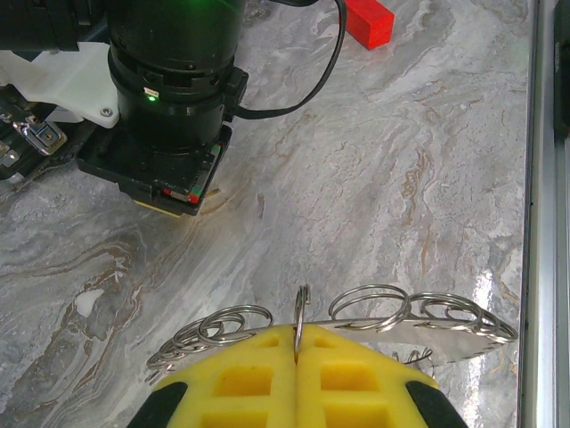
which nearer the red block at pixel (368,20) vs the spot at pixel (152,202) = The spot at pixel (152,202)
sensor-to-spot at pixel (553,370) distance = 209 mm
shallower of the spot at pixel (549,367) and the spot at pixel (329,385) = The spot at pixel (329,385)
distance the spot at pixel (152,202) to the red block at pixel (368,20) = 289 mm
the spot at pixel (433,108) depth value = 320 mm
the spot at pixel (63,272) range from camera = 271 mm
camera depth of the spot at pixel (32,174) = 317 mm
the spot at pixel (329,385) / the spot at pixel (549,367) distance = 211 mm
